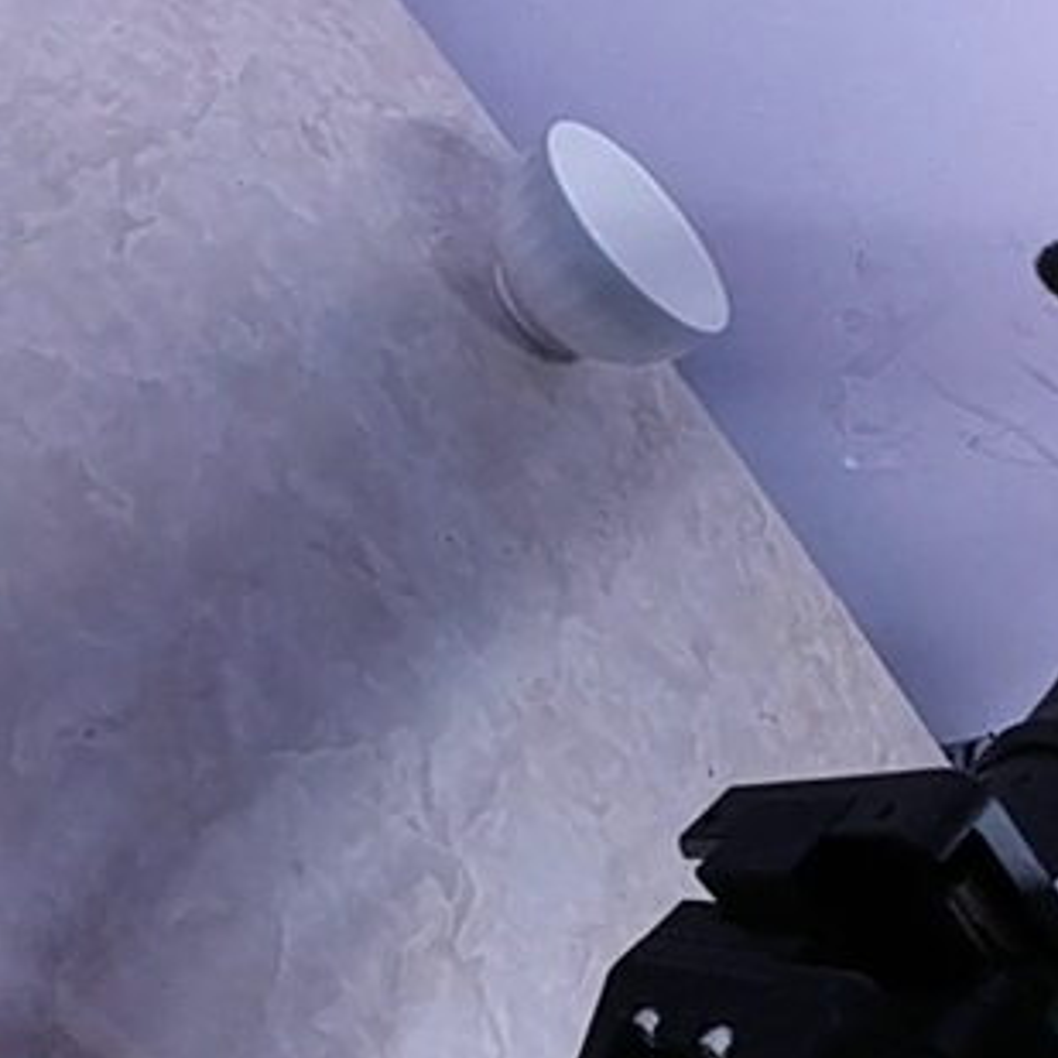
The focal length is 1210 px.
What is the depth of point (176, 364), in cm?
33.4
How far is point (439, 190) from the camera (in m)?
0.525
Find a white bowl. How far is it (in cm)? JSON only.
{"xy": [604, 272], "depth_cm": 46.4}
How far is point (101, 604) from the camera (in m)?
0.274
